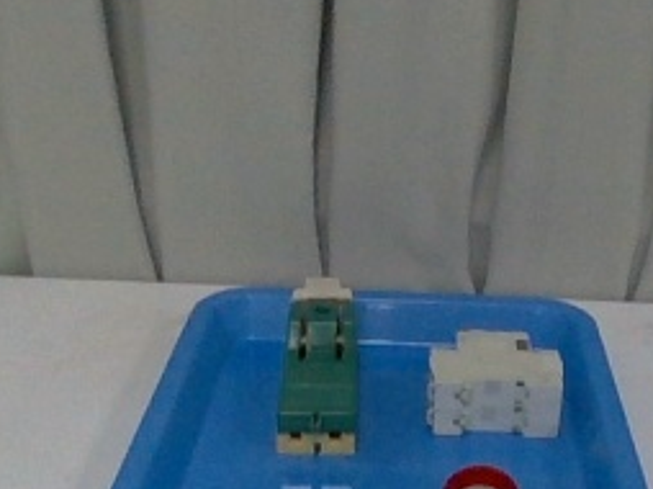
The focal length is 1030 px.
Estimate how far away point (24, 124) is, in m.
0.693
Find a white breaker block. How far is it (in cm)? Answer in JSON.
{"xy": [494, 382], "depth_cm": 59.0}
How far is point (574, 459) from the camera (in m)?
0.585
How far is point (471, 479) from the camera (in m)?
0.507
